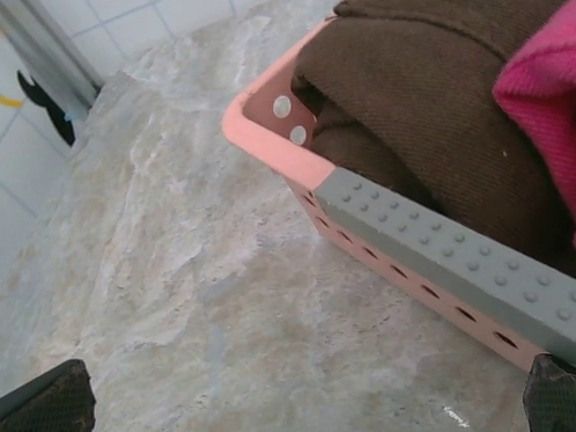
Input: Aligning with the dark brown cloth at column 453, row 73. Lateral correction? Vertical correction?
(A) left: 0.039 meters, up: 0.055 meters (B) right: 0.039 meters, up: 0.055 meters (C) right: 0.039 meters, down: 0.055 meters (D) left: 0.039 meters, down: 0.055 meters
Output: (B) right: 0.039 meters, up: 0.055 meters
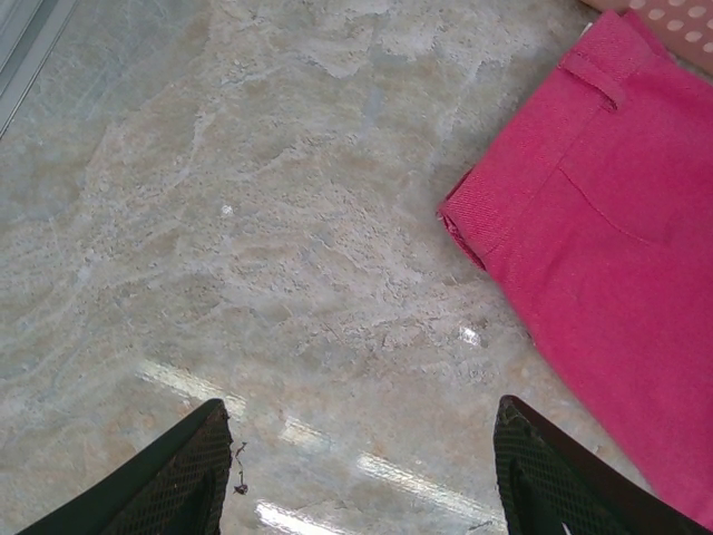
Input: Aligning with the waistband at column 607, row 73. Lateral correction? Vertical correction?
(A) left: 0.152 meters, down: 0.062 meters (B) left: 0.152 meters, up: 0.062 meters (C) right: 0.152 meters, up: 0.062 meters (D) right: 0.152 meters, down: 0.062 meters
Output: (C) right: 0.152 meters, up: 0.062 meters
